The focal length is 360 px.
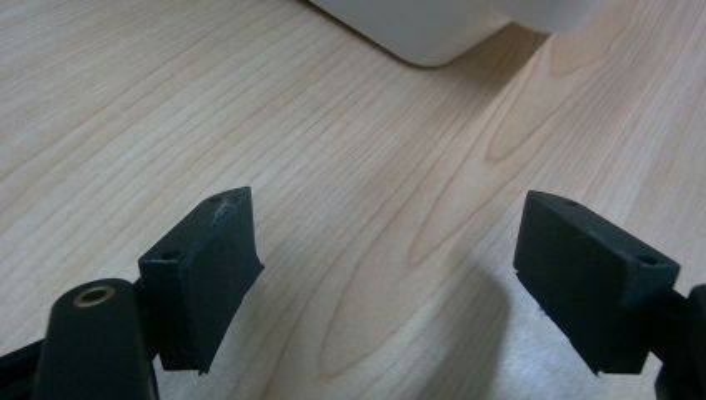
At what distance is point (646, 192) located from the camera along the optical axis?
0.411 feet

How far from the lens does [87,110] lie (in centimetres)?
13.2

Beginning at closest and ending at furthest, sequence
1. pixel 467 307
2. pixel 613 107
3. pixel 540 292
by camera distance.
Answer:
pixel 540 292 < pixel 467 307 < pixel 613 107

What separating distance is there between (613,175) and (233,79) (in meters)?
0.15

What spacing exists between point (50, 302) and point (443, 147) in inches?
5.08

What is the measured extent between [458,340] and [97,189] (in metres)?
0.12

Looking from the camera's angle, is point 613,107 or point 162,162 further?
point 613,107

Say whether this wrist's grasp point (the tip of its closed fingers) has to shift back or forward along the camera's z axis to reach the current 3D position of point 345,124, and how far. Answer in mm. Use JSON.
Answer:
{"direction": "forward", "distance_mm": 21}

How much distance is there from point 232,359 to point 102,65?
0.421 feet

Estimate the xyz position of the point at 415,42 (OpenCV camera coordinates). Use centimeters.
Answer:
(2.4, -6.1, 13.9)

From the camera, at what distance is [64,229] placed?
109 mm

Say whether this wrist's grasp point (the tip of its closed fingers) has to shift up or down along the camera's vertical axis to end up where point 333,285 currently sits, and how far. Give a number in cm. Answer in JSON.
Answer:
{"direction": "down", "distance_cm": 1.7}

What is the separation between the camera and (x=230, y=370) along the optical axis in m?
0.09

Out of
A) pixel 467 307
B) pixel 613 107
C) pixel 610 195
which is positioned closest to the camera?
pixel 467 307

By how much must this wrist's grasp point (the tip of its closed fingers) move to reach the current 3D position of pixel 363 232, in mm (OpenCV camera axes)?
(-6, 3, -1)

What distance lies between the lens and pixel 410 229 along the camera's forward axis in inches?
4.50

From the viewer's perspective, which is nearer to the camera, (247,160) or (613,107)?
(247,160)

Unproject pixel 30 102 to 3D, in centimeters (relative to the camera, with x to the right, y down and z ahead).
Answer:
(-11.9, -3.6, 13.3)

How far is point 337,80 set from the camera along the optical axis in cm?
14.5

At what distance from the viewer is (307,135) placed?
131 millimetres

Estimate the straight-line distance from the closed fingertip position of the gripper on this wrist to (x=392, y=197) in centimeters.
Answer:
1.1

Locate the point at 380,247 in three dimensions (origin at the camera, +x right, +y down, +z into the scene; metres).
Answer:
(0.008, 0.014, 0.111)

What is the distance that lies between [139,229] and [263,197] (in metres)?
0.04

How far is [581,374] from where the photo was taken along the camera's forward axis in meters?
0.10

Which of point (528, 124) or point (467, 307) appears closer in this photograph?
point (467, 307)

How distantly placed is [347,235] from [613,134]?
0.365ft

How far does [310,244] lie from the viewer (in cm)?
11.0
